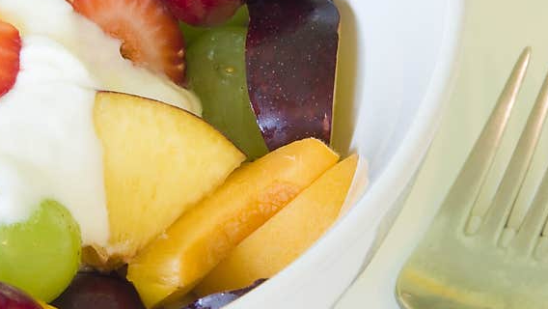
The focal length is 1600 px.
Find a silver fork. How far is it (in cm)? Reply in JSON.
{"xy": [487, 254], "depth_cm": 25.2}
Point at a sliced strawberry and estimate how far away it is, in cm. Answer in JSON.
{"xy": [122, 9], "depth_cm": 24.5}
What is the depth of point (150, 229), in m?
0.23
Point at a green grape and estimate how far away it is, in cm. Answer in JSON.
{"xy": [9, 244], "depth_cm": 21.8}
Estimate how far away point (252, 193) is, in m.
0.23
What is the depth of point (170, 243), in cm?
22.9
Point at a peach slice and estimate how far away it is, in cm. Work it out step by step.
Location: (226, 219)
Edge pixels: (137, 291), (322, 144)
Span in the image = sqrt((322 - 137)^2 + (291 - 144)^2) = 236 px
True span ≈ 3.4 cm
Distance from the camera = focal length * true span / span in the image = 1600 * 3.4 / 236 = 23.1 cm
